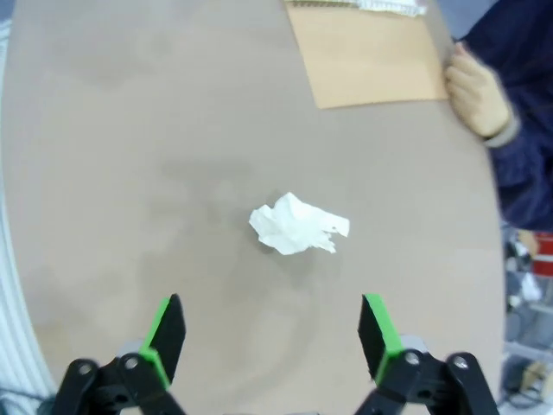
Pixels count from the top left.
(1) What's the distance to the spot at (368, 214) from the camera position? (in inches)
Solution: 12.6 in.
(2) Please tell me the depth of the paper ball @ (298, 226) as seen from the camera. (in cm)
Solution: Roughly 26.1 cm from the viewpoint.
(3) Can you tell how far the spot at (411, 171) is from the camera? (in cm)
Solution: 33.7 cm or so.
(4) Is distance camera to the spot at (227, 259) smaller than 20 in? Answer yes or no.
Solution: Yes.
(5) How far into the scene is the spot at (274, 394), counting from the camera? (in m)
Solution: It's about 0.293 m away.
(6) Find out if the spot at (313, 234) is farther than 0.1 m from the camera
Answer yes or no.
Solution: Yes.
